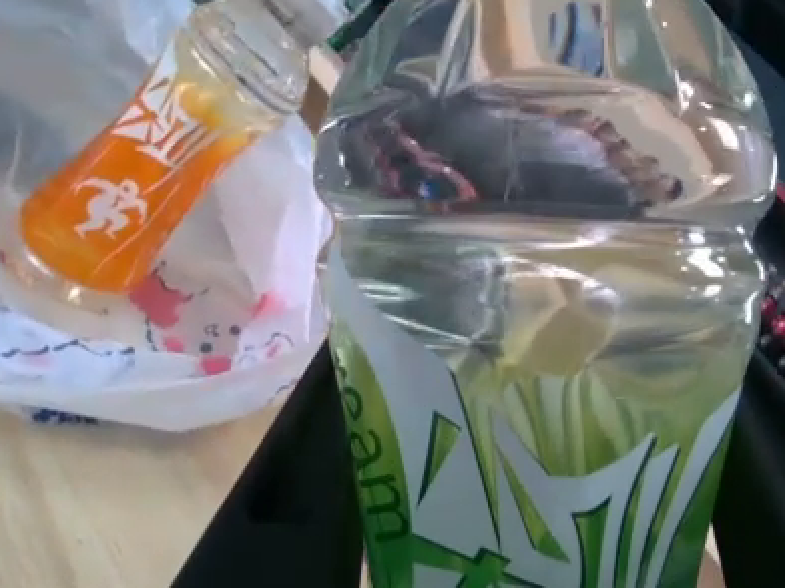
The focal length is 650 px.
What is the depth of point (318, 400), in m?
0.10
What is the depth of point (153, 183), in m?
0.33
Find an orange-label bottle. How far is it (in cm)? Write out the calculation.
Location: (101, 213)
Opposite edges: (53, 272), (229, 84)
Apparent size = √((229 − 53)² + (272 − 84)²) = 258 px
Actual size ≈ 13.7 cm
Depth = focal length × actual size ÷ apparent size = 650 × 13.7 ÷ 258 = 34.5 cm
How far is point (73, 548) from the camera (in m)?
0.26
